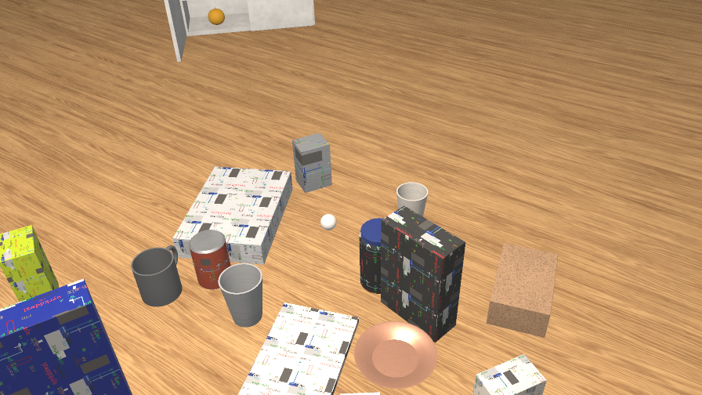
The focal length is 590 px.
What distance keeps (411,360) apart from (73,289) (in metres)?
0.588

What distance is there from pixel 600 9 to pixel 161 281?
86.30 inches

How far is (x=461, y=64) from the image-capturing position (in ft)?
6.922

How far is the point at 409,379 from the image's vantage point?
3.417ft

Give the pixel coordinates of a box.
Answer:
[523,290]

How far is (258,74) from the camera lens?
2093 millimetres

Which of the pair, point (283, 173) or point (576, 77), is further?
point (576, 77)

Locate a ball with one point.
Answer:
(328, 222)

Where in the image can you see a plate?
[395,354]

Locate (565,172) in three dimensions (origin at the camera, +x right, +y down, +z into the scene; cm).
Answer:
(56.8, -6.7, 155.8)

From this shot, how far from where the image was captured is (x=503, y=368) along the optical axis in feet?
3.297

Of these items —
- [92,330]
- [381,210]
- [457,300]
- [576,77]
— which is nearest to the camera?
[92,330]

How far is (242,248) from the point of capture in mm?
1282

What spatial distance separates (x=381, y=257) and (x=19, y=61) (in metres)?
1.835

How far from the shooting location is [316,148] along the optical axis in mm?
1453

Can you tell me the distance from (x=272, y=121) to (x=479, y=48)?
2.940ft

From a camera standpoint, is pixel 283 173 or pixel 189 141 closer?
pixel 283 173

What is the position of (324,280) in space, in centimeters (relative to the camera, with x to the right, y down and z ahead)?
(-5.6, 17.9, 125.9)

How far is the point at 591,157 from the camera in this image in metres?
1.608

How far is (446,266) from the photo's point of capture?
1012 mm

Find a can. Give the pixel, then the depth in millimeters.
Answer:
[209,257], 1189 millimeters
